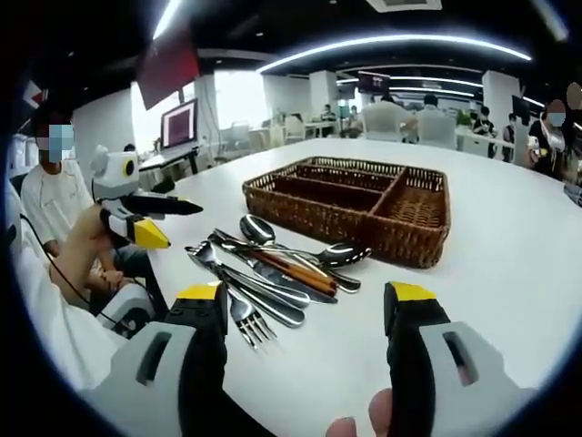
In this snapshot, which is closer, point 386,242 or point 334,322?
point 334,322

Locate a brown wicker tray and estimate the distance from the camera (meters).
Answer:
[427, 238], 0.167 meters

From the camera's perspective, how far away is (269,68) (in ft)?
13.332

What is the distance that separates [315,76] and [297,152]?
16.869 feet

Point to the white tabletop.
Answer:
(509, 273)

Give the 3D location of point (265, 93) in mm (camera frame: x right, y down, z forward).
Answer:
(-895, -2775, 4203)

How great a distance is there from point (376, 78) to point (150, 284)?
3.278 m

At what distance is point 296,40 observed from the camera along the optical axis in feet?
9.854

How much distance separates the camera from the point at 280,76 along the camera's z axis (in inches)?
171.22

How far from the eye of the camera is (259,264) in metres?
0.227

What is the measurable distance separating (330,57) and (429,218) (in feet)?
16.799

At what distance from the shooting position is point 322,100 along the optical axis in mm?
4874

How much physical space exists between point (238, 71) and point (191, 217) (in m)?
4.681

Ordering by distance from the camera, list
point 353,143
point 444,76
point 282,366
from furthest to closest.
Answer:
point 444,76, point 353,143, point 282,366

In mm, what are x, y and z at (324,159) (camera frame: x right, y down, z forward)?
(61, -119, 500)

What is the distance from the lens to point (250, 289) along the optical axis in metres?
0.189

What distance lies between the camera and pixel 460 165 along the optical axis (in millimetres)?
555

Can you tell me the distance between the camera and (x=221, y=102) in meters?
3.560

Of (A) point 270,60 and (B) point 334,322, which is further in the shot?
(A) point 270,60
